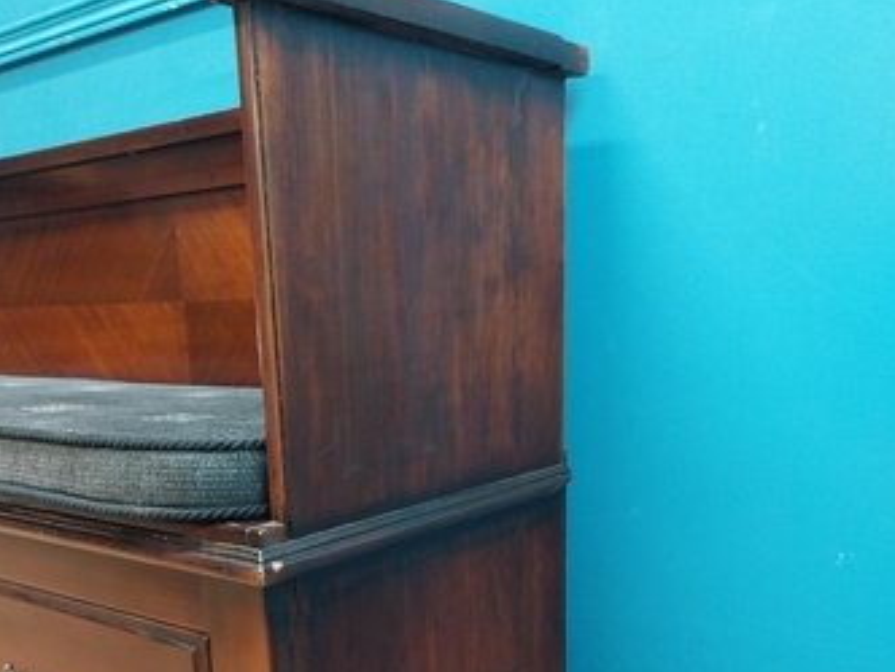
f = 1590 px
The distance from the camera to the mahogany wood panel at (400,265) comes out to 1114 mm.
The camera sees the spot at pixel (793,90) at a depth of 1185 mm.
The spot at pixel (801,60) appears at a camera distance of 1177 mm.
